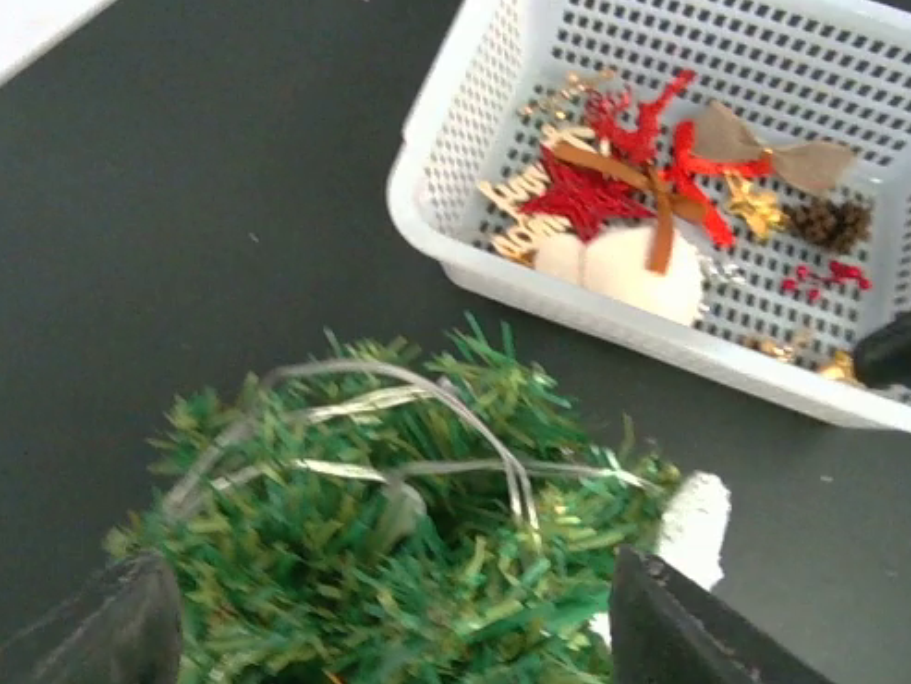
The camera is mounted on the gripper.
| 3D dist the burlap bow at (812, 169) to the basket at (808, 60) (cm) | 7.4 |
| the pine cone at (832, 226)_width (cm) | 3.0 |
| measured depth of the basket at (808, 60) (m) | 0.469 |
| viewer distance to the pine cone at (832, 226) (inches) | 18.7 |
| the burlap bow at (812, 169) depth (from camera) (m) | 0.501 |
